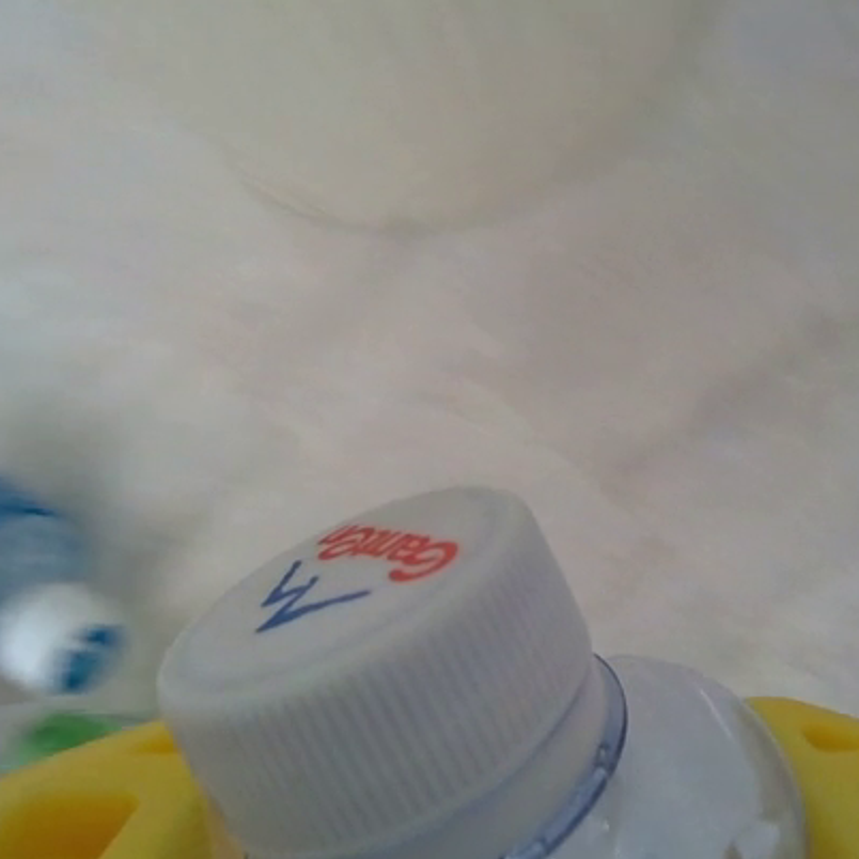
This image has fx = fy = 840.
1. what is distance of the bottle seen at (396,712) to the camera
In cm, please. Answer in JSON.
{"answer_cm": 5.9}
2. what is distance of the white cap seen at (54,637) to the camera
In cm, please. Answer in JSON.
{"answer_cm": 25.0}
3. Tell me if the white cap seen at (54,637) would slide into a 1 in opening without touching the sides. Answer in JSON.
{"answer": false}
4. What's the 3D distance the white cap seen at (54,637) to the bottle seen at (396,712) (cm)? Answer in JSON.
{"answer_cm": 23.1}
